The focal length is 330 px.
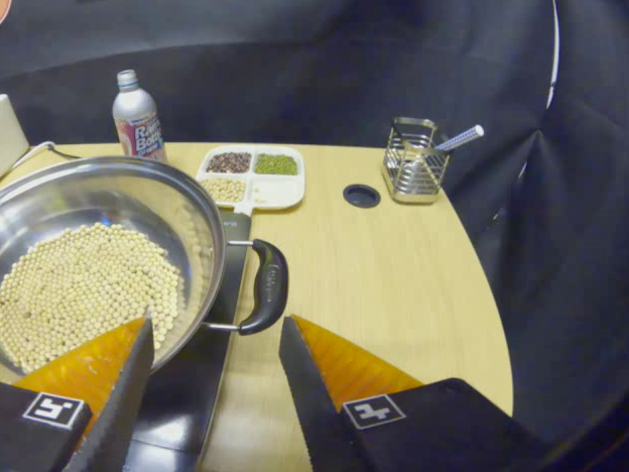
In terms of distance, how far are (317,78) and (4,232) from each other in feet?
1.81

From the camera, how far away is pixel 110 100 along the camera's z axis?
50.7 centimetres

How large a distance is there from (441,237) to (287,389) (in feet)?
0.92

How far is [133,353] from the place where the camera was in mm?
103

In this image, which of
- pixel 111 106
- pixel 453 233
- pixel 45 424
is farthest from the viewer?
pixel 111 106

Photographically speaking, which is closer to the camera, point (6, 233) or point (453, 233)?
point (6, 233)

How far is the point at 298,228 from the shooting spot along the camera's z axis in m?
0.39

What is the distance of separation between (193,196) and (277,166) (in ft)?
0.83

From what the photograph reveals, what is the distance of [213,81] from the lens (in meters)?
0.51

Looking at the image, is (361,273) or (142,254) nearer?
(142,254)

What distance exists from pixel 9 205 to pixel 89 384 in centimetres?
27.4

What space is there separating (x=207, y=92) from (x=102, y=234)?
40.8 centimetres

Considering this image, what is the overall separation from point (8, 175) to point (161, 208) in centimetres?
50.8

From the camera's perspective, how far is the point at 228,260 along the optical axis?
0.29 m

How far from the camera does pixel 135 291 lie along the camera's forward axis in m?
0.23

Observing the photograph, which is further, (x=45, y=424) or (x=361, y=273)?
(x=361, y=273)

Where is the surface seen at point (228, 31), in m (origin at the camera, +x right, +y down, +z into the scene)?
(-0.122, -0.393, 0.440)

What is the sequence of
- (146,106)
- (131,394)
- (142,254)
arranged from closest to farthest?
(131,394), (142,254), (146,106)

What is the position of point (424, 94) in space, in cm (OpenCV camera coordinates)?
(23.5, -29.2, 55.5)

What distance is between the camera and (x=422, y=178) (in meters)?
0.43

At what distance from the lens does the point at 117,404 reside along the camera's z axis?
72 millimetres

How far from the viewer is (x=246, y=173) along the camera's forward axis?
0.45m

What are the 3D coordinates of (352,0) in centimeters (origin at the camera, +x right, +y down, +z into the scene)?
(10.4, -43.5, 41.6)
